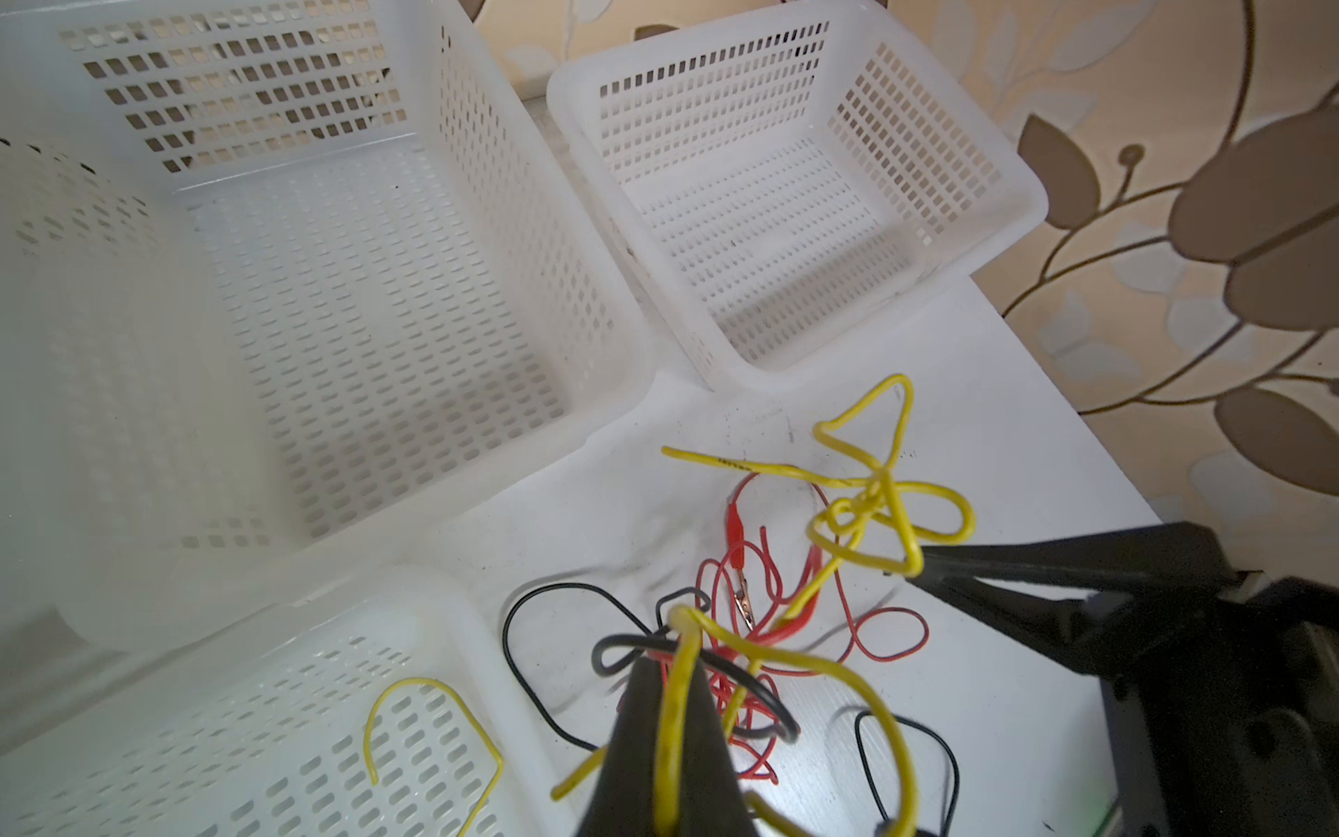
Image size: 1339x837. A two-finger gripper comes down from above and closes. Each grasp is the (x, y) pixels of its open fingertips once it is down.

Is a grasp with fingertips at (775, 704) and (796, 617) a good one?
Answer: Yes

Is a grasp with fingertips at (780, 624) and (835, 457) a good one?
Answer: No

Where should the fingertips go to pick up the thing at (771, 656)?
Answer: [[752, 711], [783, 604]]

